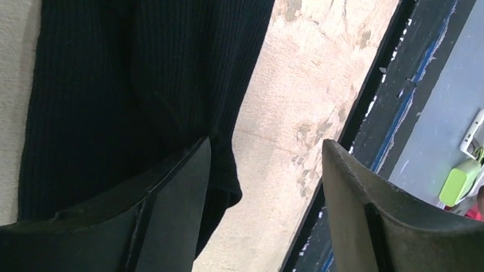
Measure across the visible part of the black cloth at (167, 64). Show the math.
Physical span ~ 7.8 cm
Edge pixels: (36, 50), (251, 73)
Span in the image = sqrt((251 - 36)**2 + (73 - 50)**2) = 216 px
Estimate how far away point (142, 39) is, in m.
0.11
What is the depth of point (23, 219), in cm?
11.3
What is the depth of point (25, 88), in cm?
10.1
